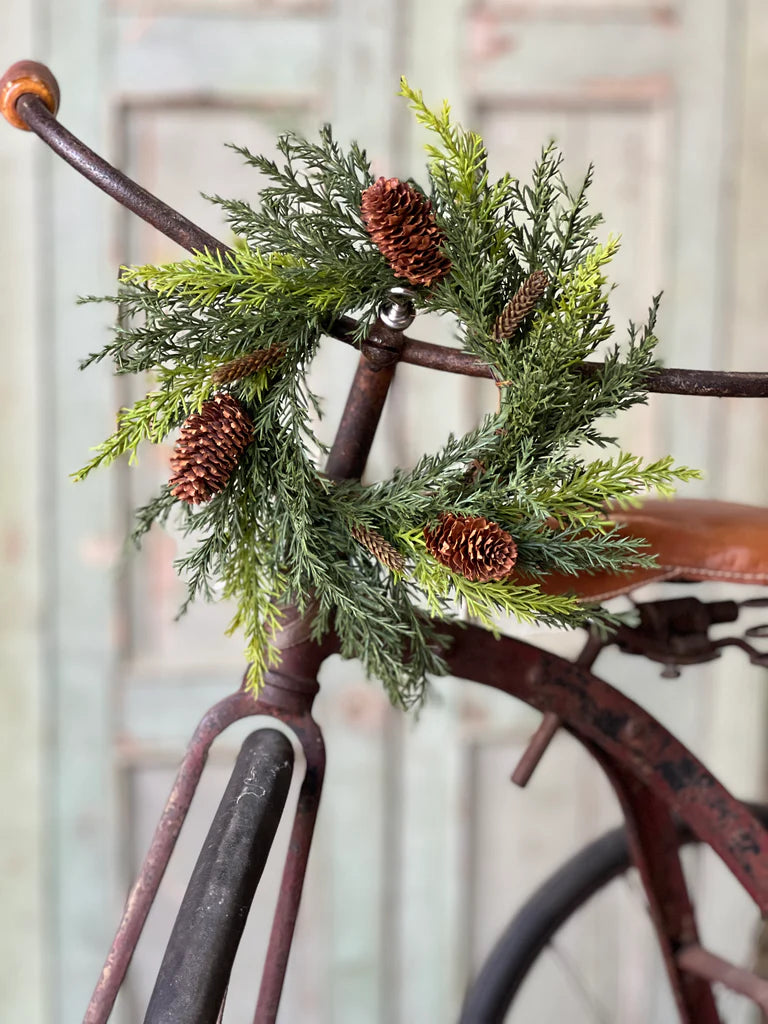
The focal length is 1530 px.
From where this photo was taken, how far away is the frosted pine cone @ (404, 230)? Report lengths in centimetres. 60.3 centimetres
Give the 3D distance separating the frosted pine cone @ (404, 230) and the spot at pixel (531, 442). Report lengths in centimetres. 10.1 centimetres
What's the camera depth reading for the evergreen wreath? Report lengths in centimetres. 63.6 centimetres
Give the depth of the pine cone @ (209, 449) relative to the camera. Report lengths in centimetres. 60.9 centimetres
